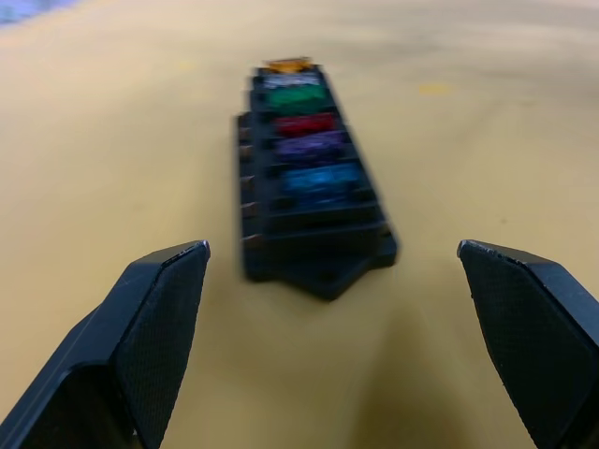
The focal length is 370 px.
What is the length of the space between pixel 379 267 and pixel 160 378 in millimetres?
79

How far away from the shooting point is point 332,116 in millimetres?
140

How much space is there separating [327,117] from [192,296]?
0.277 feet

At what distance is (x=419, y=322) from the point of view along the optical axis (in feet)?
0.359

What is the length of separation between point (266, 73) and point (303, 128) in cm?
5.1

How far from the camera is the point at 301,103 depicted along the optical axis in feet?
0.484

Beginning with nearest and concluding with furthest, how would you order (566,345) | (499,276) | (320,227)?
(566,345) → (499,276) → (320,227)

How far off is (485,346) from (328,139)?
0.079m

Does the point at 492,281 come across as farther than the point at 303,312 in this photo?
No

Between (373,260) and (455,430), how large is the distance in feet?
0.177

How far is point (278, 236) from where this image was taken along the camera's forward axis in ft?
0.359

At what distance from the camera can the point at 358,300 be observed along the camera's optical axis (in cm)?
11.8

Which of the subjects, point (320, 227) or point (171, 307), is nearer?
point (171, 307)

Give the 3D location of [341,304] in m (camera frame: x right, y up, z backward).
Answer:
(0.014, -0.024, -0.117)

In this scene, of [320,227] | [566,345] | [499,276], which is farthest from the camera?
[320,227]

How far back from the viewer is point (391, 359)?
0.334ft

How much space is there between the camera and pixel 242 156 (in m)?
0.164

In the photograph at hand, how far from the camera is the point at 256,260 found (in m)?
0.122

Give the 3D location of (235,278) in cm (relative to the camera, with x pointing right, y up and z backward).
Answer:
(-2.1, -1.7, -12.6)

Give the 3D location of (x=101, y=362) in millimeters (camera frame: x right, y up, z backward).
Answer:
(-30, -20, -55)

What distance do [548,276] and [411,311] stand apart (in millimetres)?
47

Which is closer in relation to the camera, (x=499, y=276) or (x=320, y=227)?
(x=499, y=276)

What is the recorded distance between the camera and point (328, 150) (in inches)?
4.91
